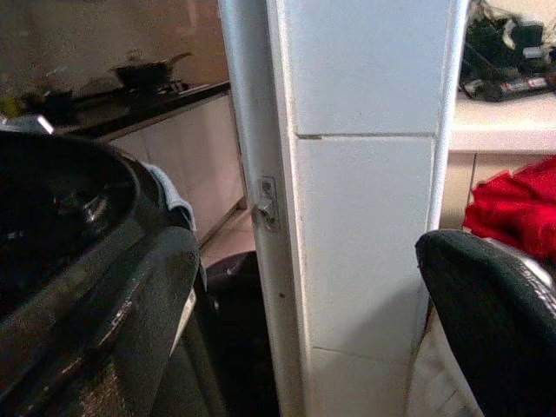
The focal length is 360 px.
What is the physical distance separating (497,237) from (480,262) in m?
0.28

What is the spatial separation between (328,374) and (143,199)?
374 mm

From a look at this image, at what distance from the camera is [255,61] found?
0.975 feet

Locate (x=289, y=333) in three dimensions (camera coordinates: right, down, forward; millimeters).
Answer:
(10, 162, 464)

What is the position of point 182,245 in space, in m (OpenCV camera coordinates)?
(-0.026, 0.009, 0.093)

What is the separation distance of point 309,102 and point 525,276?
26.6cm

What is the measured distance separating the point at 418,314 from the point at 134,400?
383 millimetres

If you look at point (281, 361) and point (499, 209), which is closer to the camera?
point (499, 209)

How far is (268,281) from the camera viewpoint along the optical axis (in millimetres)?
419

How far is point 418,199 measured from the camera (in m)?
0.33

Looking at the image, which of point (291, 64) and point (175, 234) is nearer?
point (175, 234)

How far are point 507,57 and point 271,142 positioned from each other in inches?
25.91

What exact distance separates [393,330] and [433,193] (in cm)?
18.4

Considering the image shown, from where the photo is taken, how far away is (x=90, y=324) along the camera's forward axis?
0.198 ft

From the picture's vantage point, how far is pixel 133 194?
0.857 ft

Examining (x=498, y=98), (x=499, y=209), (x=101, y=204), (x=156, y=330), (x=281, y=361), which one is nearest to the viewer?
(x=156, y=330)

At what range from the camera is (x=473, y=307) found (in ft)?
0.25

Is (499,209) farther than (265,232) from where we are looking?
No

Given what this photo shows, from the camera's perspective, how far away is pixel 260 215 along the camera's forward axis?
37.1cm

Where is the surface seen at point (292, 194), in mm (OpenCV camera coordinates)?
(10, -16, 350)

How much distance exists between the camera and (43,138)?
314 mm

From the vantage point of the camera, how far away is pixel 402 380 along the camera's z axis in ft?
1.48

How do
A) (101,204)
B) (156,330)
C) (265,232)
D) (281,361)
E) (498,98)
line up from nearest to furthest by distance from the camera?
(156,330) → (101,204) → (265,232) → (281,361) → (498,98)
